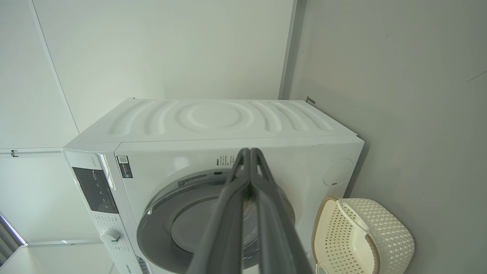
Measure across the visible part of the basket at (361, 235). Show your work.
Actual size ≈ 26.6 cm
Opposite edges: (312, 235), (411, 235)
Size in the image = 411 - 312 = 99 px
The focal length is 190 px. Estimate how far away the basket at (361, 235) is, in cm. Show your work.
Depth = focal length × actual size / size in the image = 190 × 26.6 / 99 = 51.1 cm
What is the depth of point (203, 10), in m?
0.795
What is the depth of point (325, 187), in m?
0.588
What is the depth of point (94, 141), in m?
0.442
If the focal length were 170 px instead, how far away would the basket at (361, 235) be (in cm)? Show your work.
Depth = focal length × actual size / size in the image = 170 × 26.6 / 99 = 45.7 cm
